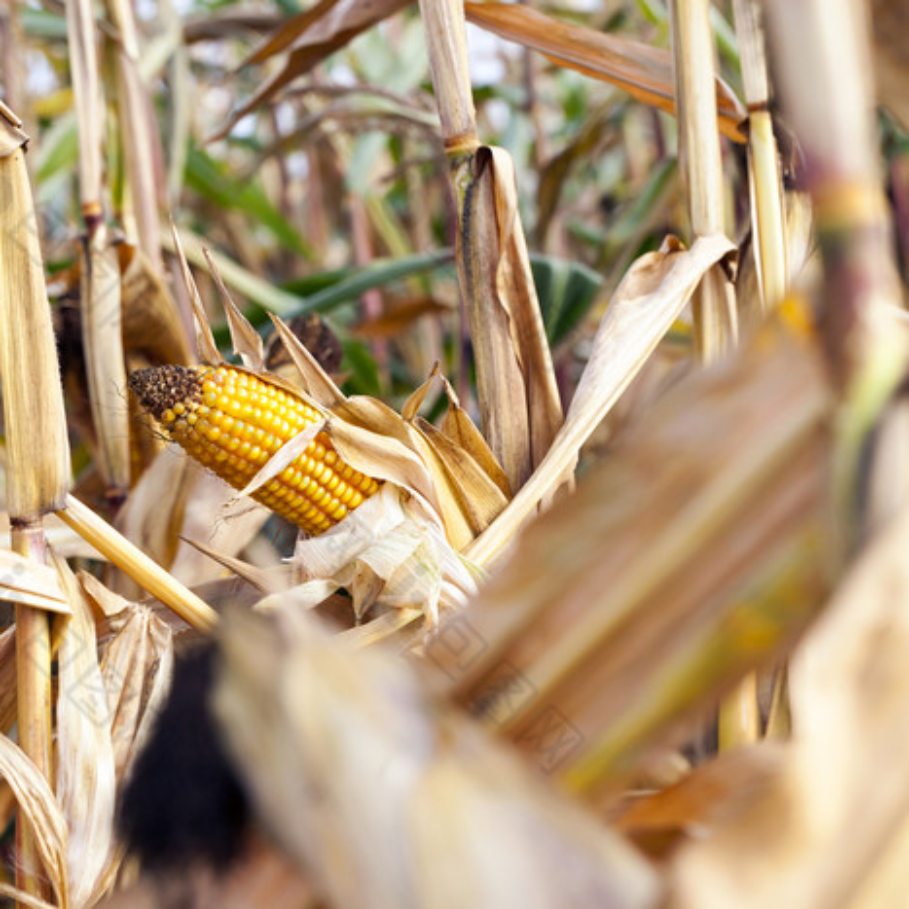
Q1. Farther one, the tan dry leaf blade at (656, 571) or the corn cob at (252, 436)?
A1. corn cob

